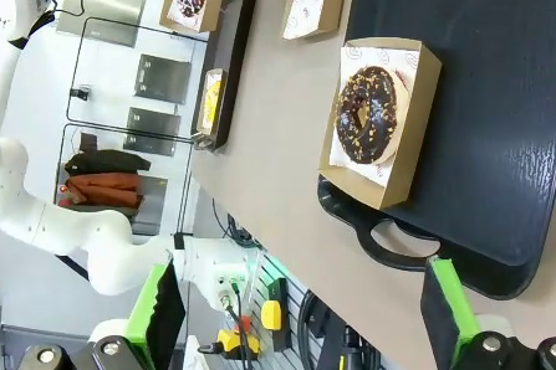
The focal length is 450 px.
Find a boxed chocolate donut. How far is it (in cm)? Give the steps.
Position in the image: (387, 77)
Opposite edges: (362, 201), (395, 39)
Apparent size = √((395 - 362)² + (201 - 39)²) = 165 px
Actual size ≈ 14.9 cm
Depth = focal length · actual size / apparent size = 450 · 14.9 / 165 = 40.6 cm
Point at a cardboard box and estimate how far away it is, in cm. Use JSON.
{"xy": [377, 195], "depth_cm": 38.0}
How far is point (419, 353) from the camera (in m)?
0.34
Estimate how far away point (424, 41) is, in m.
0.40
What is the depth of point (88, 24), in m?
4.09
